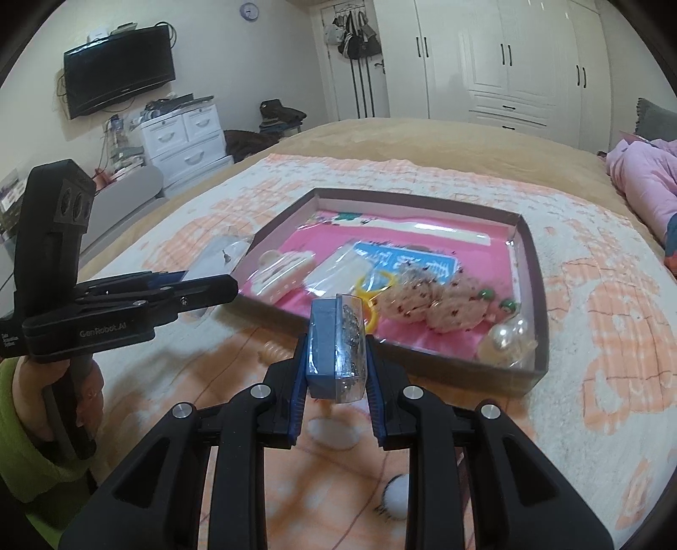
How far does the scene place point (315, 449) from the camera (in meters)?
0.143

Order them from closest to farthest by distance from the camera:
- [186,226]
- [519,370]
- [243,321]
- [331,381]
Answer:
[331,381], [519,370], [243,321], [186,226]

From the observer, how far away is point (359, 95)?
2601mm

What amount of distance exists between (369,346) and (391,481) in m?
0.097

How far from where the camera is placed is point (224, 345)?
0.722 ft

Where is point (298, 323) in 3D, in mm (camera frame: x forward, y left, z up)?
(196, 28, -34)

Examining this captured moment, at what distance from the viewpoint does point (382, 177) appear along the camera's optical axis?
475mm

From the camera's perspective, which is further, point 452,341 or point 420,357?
point 452,341

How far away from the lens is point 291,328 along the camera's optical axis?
0.208 m

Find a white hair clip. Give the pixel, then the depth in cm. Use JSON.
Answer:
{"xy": [285, 270], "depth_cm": 24.9}

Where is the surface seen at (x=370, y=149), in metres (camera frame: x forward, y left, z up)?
(0.685, -0.100, 0.375)

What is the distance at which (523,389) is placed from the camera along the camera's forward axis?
133mm

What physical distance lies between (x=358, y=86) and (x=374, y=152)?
273.7 centimetres

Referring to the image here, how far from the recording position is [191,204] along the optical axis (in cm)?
52.1

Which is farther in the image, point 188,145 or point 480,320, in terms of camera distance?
point 188,145

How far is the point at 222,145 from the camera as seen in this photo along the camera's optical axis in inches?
55.61

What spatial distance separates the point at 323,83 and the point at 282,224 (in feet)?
11.027

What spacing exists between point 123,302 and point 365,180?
1.494 ft
